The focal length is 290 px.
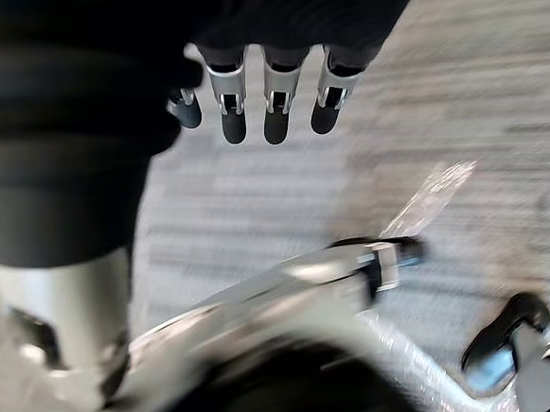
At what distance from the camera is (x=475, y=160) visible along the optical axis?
0.540 m

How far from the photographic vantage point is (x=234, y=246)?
642 mm

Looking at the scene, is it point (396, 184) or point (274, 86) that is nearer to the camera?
point (274, 86)

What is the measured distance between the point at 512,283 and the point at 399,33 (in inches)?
20.15

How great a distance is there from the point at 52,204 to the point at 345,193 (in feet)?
1.868

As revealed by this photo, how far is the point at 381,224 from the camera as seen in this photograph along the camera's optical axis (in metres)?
0.564

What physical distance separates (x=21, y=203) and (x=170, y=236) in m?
0.688

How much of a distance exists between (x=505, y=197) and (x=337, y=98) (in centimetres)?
52.6

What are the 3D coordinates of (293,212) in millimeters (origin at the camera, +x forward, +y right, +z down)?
(611, 40, 13)

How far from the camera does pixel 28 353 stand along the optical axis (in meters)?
0.053

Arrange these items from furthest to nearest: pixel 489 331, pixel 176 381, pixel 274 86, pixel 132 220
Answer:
pixel 489 331 → pixel 274 86 → pixel 176 381 → pixel 132 220

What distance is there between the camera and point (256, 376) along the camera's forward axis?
0.385 feet

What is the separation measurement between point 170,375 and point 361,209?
521 millimetres

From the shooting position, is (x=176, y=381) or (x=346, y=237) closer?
(x=176, y=381)

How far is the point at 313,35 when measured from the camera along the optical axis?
7.1 centimetres

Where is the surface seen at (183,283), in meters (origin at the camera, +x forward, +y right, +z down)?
(0.672, -0.221, 0.185)

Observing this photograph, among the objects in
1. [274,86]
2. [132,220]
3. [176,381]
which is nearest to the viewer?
[132,220]

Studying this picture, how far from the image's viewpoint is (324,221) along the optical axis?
1.941ft

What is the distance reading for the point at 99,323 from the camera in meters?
0.056

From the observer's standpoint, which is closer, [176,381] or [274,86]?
[176,381]

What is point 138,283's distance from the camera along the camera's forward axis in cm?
71.2

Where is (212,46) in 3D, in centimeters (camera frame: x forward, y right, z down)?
(6.2, -1.4, -3.5)

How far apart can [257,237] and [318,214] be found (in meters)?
0.141
